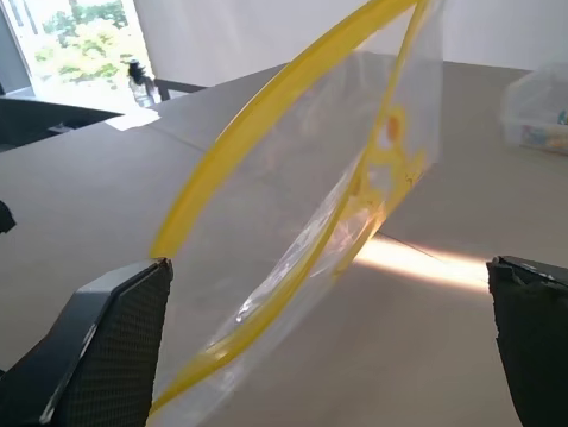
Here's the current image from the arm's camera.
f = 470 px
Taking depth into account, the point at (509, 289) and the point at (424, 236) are 22.4cm apart.
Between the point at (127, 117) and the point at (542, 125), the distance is 53.7cm.
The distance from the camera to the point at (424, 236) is 30.9cm.
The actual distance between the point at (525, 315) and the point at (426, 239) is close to 22.8cm.
